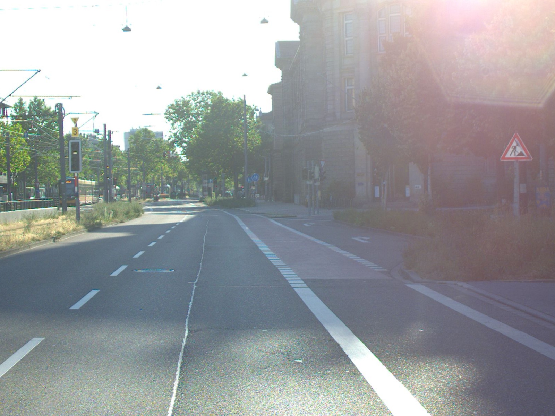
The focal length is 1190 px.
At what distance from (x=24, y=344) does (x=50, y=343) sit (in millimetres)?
255

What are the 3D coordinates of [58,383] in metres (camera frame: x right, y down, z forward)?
(-1.73, 1.38, 9.36)

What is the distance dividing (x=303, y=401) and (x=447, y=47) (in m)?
45.4

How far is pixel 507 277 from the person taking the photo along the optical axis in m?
18.9

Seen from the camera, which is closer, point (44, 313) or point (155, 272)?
point (44, 313)

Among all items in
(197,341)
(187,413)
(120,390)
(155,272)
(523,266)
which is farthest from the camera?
(155,272)

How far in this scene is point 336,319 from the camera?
1412cm

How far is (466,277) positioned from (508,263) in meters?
1.26

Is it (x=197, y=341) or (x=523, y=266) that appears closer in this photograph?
(x=197, y=341)

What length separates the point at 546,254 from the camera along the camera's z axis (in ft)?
65.9

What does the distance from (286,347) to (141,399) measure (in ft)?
10.4

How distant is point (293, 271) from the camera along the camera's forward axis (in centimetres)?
2223

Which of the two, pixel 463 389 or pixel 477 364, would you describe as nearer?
pixel 463 389

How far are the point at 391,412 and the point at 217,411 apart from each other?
1.20 meters

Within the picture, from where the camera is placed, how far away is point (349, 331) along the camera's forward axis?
42.3 feet

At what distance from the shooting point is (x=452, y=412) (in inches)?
326

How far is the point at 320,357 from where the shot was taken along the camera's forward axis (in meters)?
11.0

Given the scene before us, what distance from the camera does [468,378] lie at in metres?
9.77

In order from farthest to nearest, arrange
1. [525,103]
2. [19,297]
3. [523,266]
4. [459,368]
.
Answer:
[525,103] > [523,266] > [19,297] > [459,368]

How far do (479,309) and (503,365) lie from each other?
4707 millimetres

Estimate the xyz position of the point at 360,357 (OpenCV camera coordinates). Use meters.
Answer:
(0.76, 1.37, 10.94)

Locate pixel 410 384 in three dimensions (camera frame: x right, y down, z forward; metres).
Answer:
(1.07, 1.40, 9.52)

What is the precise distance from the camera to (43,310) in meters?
15.0
